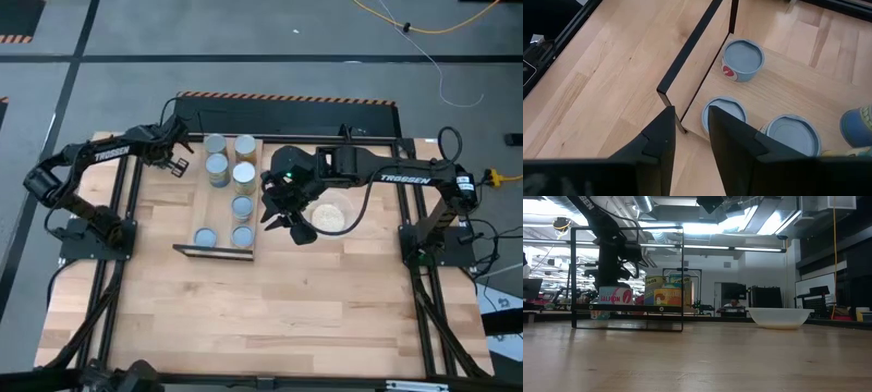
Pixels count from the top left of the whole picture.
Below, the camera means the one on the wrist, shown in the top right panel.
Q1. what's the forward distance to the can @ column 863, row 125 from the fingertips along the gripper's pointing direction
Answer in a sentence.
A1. The forward distance from the fingertips along the gripper's pointing direction to the can @ column 863, row 125 is 5.4 in.

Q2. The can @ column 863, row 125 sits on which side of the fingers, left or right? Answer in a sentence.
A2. Compared with the jaws, the can @ column 863, row 125 is off to the right.

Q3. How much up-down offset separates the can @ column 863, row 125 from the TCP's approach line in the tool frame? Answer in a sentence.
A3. The up/down offset of the can @ column 863, row 125 from the tool axis, in the gripper's frame, is 3.7 in down.

